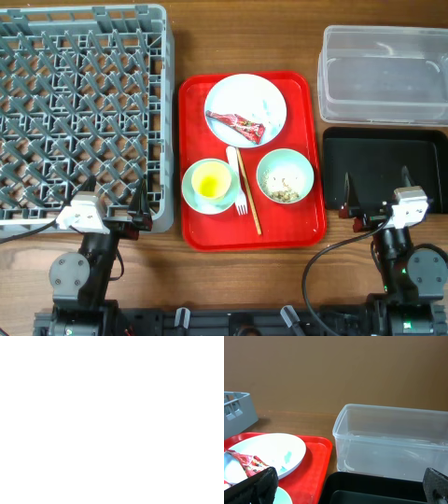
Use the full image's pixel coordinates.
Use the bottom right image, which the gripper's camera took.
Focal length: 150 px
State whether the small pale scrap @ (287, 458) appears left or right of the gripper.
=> left
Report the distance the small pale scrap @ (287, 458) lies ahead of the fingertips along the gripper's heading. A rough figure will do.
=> 9in
